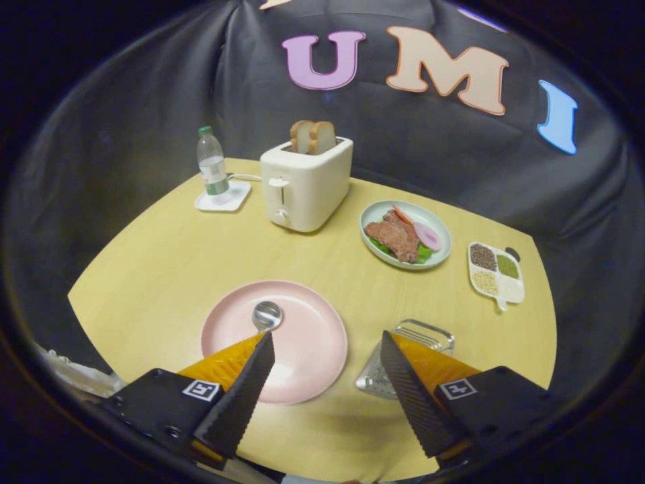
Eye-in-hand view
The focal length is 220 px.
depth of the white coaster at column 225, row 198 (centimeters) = 53.1
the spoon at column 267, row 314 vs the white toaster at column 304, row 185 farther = white toaster
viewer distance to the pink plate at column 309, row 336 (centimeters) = 28.0
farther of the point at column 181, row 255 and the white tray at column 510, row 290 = point at column 181, row 255
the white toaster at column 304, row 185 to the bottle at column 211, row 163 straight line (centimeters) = 26.5
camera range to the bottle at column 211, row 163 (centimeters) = 44.0
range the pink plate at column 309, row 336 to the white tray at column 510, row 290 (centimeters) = 39.6
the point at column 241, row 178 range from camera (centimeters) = 64.9
